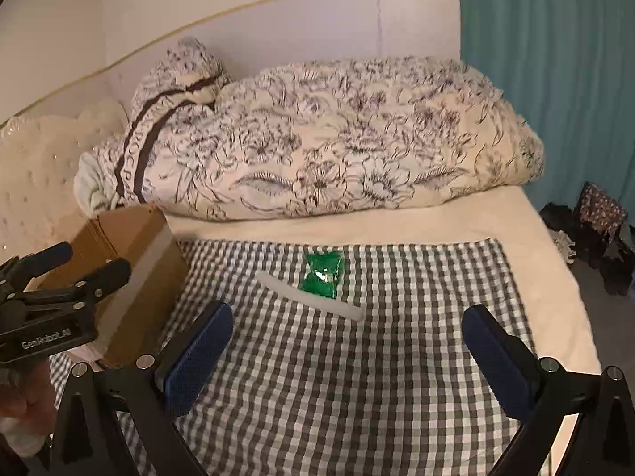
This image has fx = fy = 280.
The green packet less wide than 0.8 inches?
[1] No [2] Yes
1
Estimate depth: the green packet.
[1] 2 inches [2] 16 inches [3] 8 inches [4] 4 inches
2
Could you estimate how far the white strip @ 330,306 is from the camera?
[1] 8 inches [2] 15 inches [3] 4 inches
2
Length of the green packet?
[1] 6 inches [2] 3 inches
2
